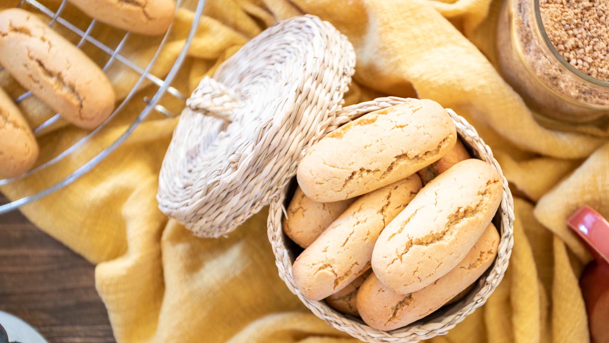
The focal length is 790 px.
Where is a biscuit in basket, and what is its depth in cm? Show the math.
Pixel: (375, 150)
Endpoints: (299, 182), (451, 120)
Apparent span = √((451 − 299)² + (182 − 120)²) = 164 px
Physical span ≈ 7.5 cm
Distance = focal length × physical span ÷ apparent span = 790 × 7.5 ÷ 164 = 36.1 cm
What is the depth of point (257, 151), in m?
0.36
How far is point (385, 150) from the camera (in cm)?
36.2
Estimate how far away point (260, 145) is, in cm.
36.3
